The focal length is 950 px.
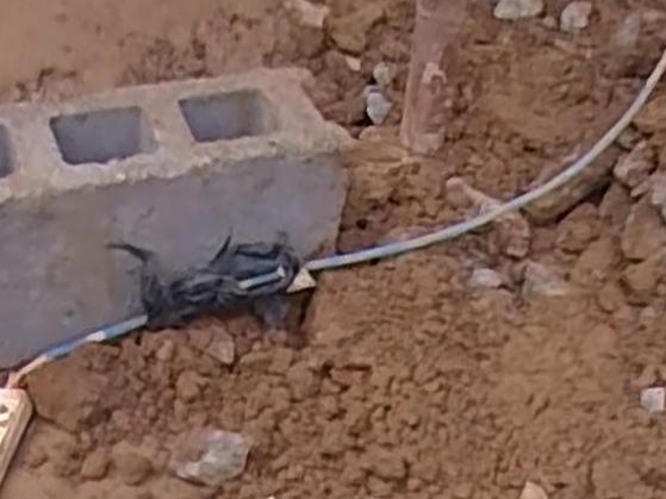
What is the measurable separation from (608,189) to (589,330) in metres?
0.17

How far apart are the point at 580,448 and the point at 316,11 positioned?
2.496ft

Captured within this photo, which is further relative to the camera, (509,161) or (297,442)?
(509,161)

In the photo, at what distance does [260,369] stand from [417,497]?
18.3cm

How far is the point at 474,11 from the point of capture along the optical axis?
1.25m

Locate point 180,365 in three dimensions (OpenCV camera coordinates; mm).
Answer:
(-129, 98, 806)

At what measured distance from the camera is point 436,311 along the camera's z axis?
30.75 inches

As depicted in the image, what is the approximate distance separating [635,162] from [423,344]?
294 mm

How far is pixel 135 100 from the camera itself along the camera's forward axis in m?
0.80

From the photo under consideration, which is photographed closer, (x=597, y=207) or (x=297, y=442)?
(x=297, y=442)

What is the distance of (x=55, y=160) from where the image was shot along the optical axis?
74.3cm

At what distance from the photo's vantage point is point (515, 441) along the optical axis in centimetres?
71.1

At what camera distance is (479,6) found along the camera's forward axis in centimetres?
125.4

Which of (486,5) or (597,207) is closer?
(597,207)

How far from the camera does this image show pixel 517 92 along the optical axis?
1.06m

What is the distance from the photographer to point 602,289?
0.83m

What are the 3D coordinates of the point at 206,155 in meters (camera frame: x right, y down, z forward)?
(-0.101, -0.075, 0.764)

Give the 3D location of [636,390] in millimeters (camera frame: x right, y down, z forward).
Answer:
(229, 106, 709)

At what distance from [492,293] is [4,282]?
1.367 ft

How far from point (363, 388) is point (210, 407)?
0.13m

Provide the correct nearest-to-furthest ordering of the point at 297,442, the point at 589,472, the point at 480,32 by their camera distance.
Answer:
the point at 589,472, the point at 297,442, the point at 480,32

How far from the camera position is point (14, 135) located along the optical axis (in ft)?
2.49

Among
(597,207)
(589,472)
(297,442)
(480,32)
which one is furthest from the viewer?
(480,32)
